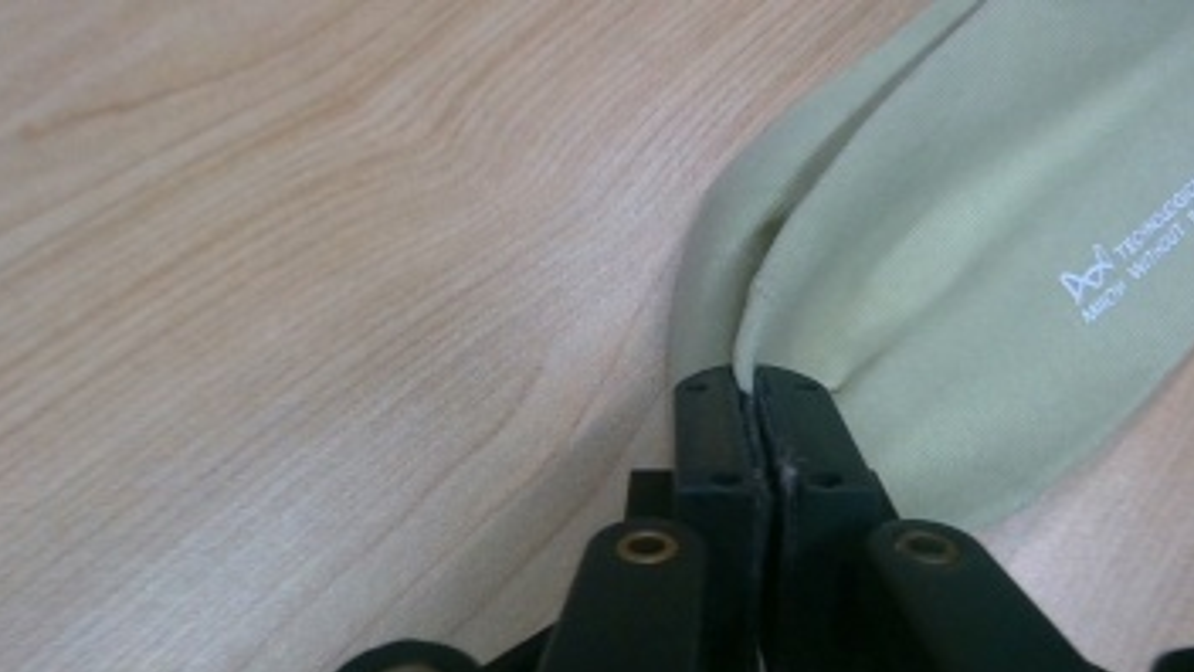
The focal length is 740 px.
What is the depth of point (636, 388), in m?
0.125
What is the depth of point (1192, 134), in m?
0.144
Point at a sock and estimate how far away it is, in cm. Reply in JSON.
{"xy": [981, 239], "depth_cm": 12.4}
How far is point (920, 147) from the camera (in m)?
0.129
